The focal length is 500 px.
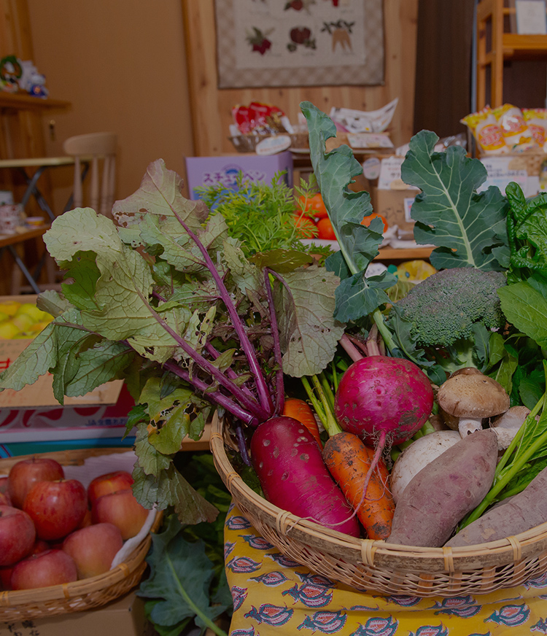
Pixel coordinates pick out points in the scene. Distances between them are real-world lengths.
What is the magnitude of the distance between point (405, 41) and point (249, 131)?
1.87m

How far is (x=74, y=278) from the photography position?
67 cm

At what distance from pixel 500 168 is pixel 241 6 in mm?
2181

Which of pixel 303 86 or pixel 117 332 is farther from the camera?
pixel 303 86

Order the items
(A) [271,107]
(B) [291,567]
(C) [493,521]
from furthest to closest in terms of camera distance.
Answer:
(A) [271,107] > (B) [291,567] > (C) [493,521]

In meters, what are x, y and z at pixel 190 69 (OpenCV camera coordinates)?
(-0.52, -1.56, 3.12)

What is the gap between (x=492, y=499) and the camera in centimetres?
64

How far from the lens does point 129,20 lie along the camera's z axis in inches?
126

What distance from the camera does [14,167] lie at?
2830 millimetres

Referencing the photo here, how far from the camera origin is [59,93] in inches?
132

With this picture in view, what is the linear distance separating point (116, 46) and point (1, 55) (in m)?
0.68

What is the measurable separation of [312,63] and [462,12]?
1.15 meters

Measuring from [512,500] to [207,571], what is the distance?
2.28 feet

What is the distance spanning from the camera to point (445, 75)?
7.47ft

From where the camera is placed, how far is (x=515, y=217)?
81 cm

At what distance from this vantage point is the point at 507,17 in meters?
1.88

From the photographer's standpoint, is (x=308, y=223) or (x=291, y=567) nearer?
(x=291, y=567)

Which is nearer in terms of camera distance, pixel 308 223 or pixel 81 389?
pixel 81 389

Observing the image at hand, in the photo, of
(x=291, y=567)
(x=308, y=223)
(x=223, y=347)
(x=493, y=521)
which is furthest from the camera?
(x=308, y=223)

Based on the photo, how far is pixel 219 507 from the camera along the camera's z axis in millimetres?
1104

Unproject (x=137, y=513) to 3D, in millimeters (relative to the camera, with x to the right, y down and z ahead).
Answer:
(-296, 424, 1084)

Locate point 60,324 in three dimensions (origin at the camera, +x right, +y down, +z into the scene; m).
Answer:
(-0.30, 0.01, 0.70)

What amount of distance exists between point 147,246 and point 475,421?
546mm
